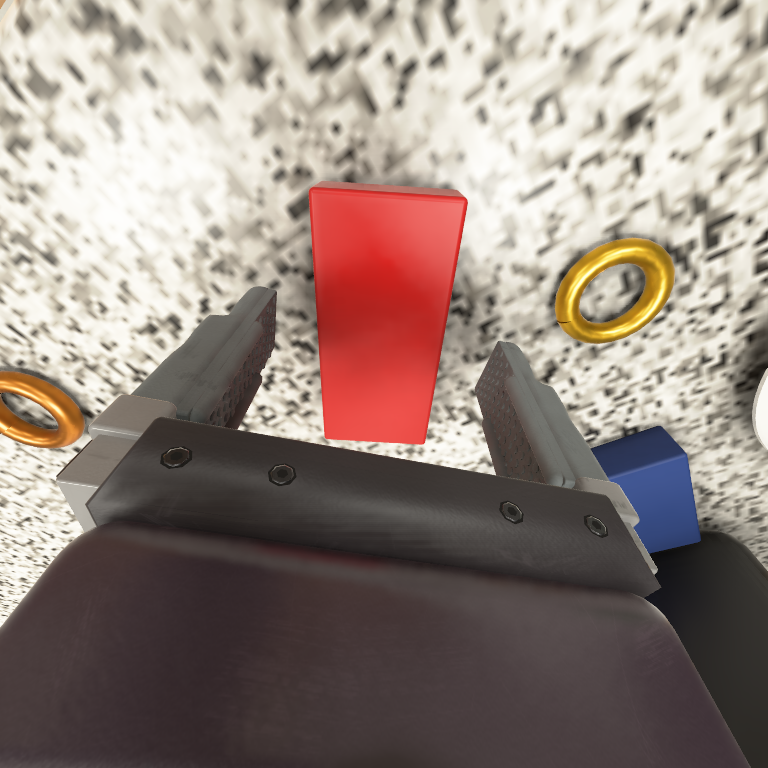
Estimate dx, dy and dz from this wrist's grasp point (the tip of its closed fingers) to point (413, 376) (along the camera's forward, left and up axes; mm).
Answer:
(7, -13, -14)

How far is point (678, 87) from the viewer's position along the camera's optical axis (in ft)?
0.376

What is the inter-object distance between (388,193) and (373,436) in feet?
0.375

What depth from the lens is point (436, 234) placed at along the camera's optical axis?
0.403ft

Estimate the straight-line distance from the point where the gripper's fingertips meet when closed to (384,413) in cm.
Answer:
3.9

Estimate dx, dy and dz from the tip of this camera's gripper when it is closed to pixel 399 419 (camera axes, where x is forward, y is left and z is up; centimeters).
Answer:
(2.3, -0.8, -3.6)

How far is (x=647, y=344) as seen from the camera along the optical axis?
17.1 centimetres

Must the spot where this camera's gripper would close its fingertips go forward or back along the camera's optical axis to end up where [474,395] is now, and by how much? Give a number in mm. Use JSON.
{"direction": "forward", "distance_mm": 40}

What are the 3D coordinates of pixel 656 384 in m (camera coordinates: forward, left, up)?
(0.185, -0.147, 0.000)

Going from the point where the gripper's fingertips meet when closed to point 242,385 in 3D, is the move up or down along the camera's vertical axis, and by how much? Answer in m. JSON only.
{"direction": "down", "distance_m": 0.018}

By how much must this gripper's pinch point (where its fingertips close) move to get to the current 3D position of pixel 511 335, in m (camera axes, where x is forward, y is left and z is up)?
(0.018, -0.063, 0.006)

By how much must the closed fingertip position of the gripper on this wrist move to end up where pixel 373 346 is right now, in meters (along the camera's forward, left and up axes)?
(-0.002, 0.005, -0.002)

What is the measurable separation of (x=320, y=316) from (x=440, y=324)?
5.0 centimetres

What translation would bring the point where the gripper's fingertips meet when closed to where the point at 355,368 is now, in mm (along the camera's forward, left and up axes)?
(5, 13, -11)

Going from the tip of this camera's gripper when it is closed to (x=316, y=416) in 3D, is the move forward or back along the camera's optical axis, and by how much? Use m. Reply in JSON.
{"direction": "forward", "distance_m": 0.052}

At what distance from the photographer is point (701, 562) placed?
23.9 cm

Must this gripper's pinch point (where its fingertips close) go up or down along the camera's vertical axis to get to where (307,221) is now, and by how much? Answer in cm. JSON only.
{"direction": "up", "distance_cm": 4.9}

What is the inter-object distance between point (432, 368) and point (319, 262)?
2.61 inches

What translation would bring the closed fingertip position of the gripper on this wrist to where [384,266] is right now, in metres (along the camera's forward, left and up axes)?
(-0.023, 0.000, 0.027)

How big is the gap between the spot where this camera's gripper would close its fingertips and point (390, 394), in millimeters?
27
